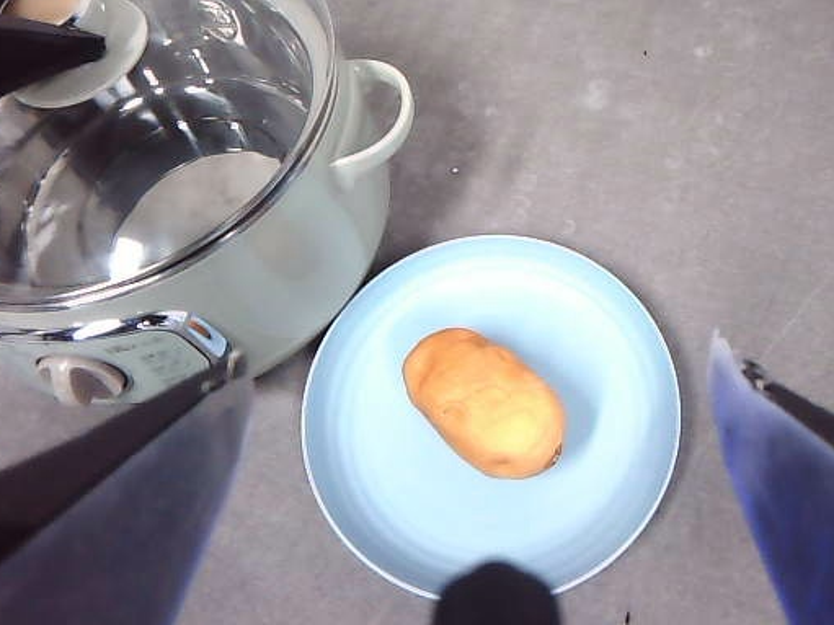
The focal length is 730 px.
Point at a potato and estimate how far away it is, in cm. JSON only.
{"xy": [483, 402], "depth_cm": 35.3}
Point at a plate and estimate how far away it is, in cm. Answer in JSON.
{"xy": [603, 333], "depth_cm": 41.8}
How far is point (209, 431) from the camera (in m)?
0.11
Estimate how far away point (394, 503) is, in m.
0.39
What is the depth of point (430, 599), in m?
0.36
